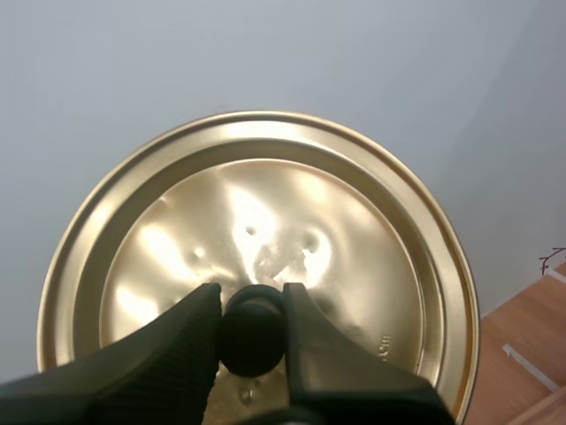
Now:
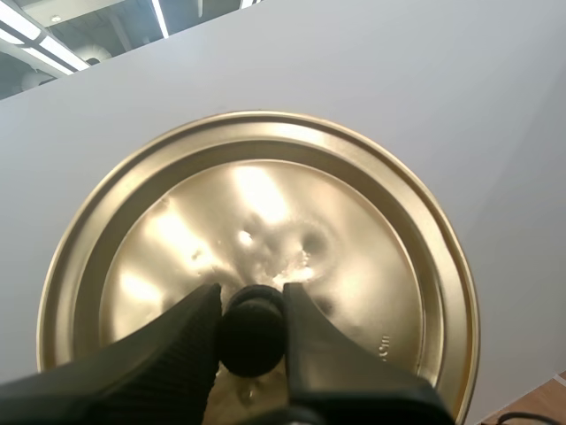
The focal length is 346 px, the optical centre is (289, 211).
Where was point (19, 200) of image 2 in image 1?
out of view
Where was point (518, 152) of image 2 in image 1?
out of view
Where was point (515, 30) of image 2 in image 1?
out of view
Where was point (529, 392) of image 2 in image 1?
[521, 291]
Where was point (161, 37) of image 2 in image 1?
out of view
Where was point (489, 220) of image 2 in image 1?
[503, 93]
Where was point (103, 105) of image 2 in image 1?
out of view
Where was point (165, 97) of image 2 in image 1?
out of view
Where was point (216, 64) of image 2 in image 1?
out of view
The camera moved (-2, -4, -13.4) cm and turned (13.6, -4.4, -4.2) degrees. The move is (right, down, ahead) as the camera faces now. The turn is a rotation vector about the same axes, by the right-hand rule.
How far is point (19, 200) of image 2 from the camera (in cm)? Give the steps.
In image 1: out of view, so can't triangulate
Estimated depth ≈ 40.7 cm
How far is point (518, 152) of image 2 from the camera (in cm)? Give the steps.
In image 1: out of view, so can't triangulate
Estimated depth ≈ 55.1 cm
